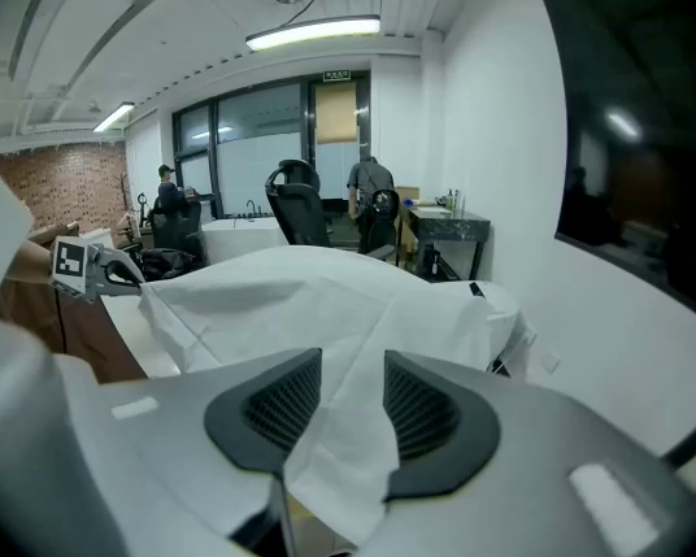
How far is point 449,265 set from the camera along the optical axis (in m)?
1.705

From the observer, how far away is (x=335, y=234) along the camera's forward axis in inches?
120.37

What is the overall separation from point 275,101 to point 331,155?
3.916 feet

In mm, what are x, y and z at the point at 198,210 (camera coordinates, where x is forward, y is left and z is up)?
(1488, 1386, 583)

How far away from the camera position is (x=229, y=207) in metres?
2.900

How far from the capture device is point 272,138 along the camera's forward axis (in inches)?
92.27

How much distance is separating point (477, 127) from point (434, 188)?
0.893m

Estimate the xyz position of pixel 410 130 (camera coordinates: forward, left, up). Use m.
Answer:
(1.889, -0.752, 1.762)

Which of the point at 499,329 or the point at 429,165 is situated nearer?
the point at 499,329

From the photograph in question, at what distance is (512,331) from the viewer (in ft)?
2.800

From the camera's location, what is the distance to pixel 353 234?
3020 mm

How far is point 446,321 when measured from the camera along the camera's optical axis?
0.266 metres

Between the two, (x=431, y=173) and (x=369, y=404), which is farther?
(x=431, y=173)

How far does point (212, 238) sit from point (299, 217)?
214.3 centimetres

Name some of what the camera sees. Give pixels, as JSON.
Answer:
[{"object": "cloth", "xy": [326, 307]}]

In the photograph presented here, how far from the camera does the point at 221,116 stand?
2.194 m

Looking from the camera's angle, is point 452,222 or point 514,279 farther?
point 452,222

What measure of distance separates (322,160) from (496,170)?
7.423ft
